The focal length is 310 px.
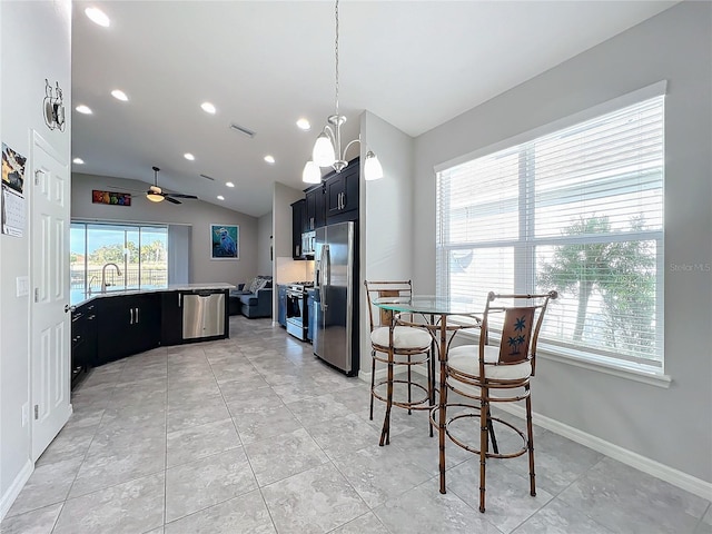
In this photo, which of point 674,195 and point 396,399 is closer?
point 674,195

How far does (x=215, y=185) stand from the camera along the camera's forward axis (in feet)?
23.4

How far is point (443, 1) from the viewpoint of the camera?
2047 millimetres

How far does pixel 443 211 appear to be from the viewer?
11.2ft

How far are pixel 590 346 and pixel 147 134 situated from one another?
249 inches

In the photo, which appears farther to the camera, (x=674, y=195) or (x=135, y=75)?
(x=135, y=75)

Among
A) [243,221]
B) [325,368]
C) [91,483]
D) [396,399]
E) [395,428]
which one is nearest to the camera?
[91,483]

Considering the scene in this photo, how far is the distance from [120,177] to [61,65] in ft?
21.8

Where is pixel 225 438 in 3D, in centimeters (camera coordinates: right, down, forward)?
(-98, 128, 228)

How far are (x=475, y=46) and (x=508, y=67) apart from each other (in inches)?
14.2

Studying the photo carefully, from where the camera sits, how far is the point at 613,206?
211cm

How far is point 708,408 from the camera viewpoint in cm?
171

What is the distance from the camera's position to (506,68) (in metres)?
2.49

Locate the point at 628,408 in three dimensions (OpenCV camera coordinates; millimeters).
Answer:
(1786, 931, 2004)

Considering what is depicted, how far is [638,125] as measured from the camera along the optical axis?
2000 mm

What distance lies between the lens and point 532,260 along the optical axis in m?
2.59

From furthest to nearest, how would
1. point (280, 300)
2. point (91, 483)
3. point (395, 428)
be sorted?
point (280, 300), point (395, 428), point (91, 483)

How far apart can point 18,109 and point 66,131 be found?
2.89 feet

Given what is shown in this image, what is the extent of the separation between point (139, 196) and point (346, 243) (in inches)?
285

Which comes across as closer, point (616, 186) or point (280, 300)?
point (616, 186)

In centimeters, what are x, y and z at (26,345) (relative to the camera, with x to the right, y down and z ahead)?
(-198, 47, 183)

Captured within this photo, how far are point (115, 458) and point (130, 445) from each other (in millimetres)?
157

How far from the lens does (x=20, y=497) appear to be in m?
1.67
